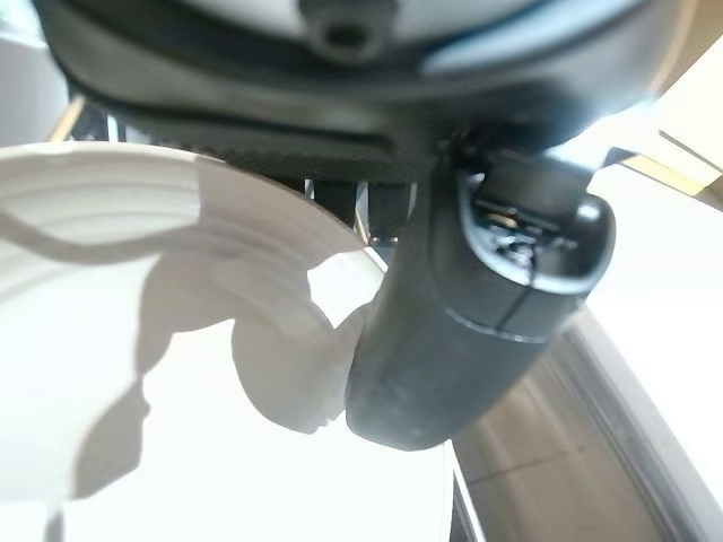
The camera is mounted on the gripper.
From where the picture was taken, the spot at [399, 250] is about 0.056 meters away.
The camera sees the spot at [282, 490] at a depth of 0.118 meters.
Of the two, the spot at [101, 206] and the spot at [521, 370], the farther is the spot at [101, 206].
